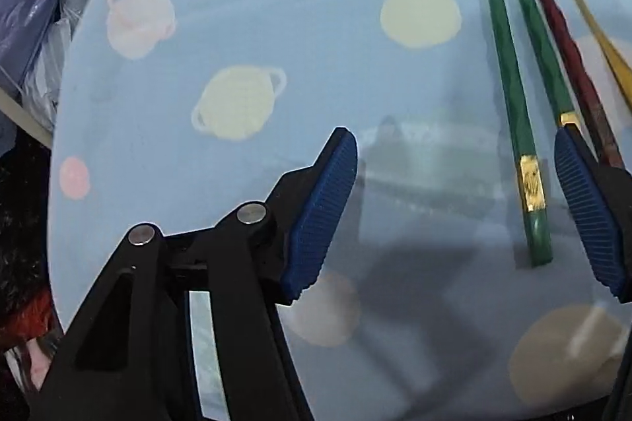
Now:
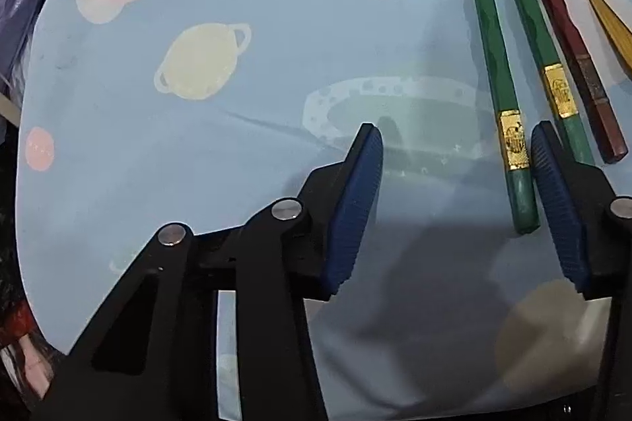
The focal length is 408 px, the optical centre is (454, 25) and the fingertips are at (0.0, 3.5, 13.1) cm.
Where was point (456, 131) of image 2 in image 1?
[479, 174]
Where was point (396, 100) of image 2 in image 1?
[425, 146]
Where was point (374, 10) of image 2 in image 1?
[402, 59]
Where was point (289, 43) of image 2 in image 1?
[323, 89]
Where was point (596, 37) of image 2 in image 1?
[607, 86]
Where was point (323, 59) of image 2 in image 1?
[356, 105]
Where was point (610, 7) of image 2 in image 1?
[621, 57]
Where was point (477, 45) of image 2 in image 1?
[498, 93]
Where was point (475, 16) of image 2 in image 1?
[496, 66]
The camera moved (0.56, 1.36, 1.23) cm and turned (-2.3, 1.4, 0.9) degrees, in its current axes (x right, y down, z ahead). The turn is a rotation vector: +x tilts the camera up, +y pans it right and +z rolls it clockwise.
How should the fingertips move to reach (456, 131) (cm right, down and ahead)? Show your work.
Match in image 1: (479, 174)
Lens distortion: too large to triangulate
Depth ≈ 13.1 cm
Right of the camera = (x − centre x) × depth ÷ focal length = (456 − 454) × 13.1 ÷ 408 = 0.1 cm
Down from the camera = (y − centre y) × depth ÷ focal length = (131 − 25) × 13.1 ÷ 408 = 3.4 cm
Offset = (right, down, depth) − fingertips = (0.1, 3.4, 13.1) − (0.0, 3.5, 13.1) = (0.1, -0.1, 0.0) cm
Between the fingers? yes
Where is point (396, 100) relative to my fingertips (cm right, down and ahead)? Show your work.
Match in image 1: (425, 146)
Lens distortion: too large to triangulate
Depth ≈ 13.6 cm
Right of the camera = (x − centre x) × depth ÷ focal length = (396 − 454) × 13.6 ÷ 408 = -1.9 cm
Down from the camera = (y − centre y) × depth ÷ focal length = (100 − 25) × 13.6 ÷ 408 = 2.5 cm
Offset = (right, down, depth) − fingertips = (-1.9, 2.5, 13.6) − (0.0, 3.5, 13.1) = (-1.9, -1.0, 0.5) cm
Between the fingers? maybe
